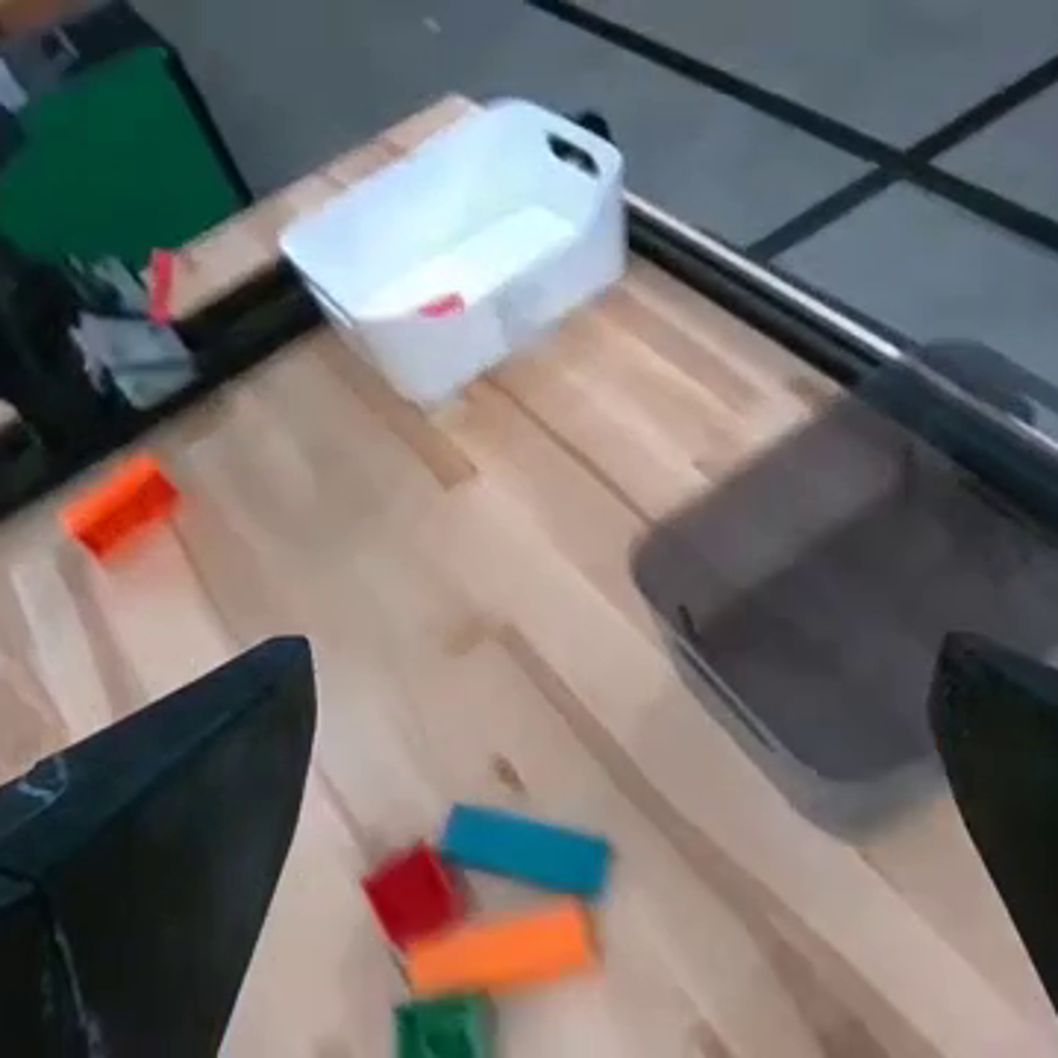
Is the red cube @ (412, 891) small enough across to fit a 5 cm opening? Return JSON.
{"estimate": true}
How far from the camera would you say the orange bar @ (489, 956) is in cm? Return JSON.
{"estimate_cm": 37.7}
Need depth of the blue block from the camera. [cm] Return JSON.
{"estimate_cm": 40.6}
